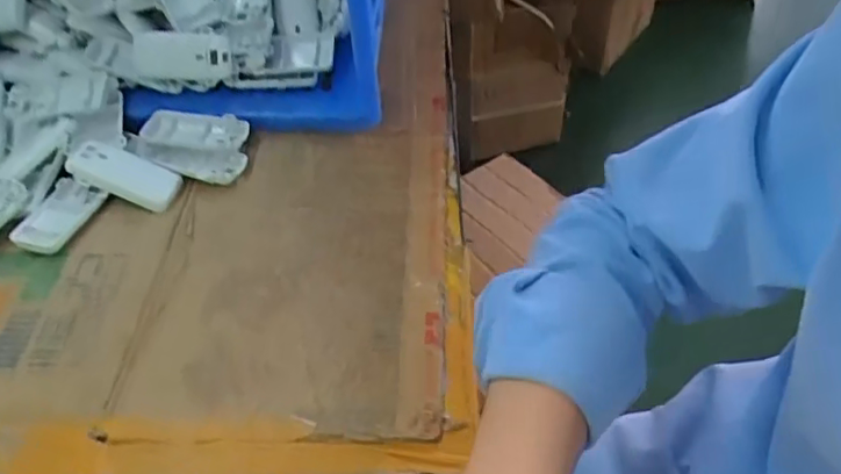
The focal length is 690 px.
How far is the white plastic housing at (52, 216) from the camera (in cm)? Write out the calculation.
Edges: (87, 185), (26, 250)
True size ≈ 7.6 cm
Size in pixels = √((87 - 26)² + (250 - 185)²) = 89 px
Distance from the camera = focal length × true size / size in pixels = 690 × 7.6 / 89 = 58.9 cm
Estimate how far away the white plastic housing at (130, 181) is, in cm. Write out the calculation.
Edges: (70, 153), (175, 197)
True size ≈ 10.1 cm
Size in pixels = √((175 - 70)² + (197 - 153)²) = 114 px
Distance from the camera = focal length × true size / size in pixels = 690 × 10.1 / 114 = 61.1 cm
